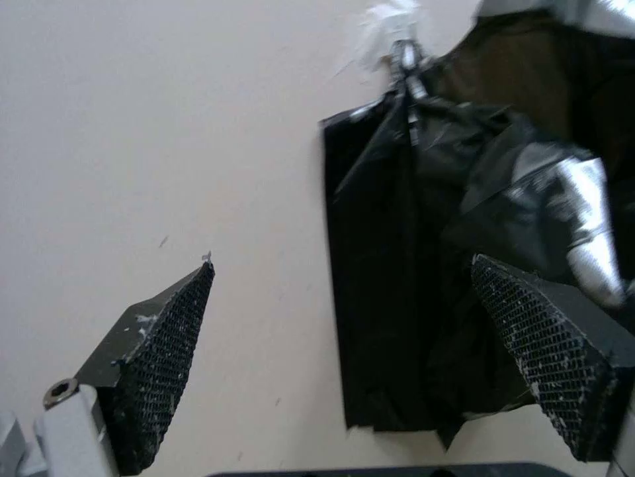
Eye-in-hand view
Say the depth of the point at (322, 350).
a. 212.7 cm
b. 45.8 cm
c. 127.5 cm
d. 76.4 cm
b.

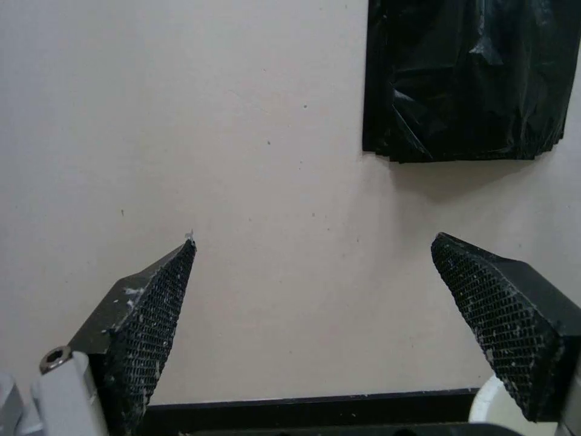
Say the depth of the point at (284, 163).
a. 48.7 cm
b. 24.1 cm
a.

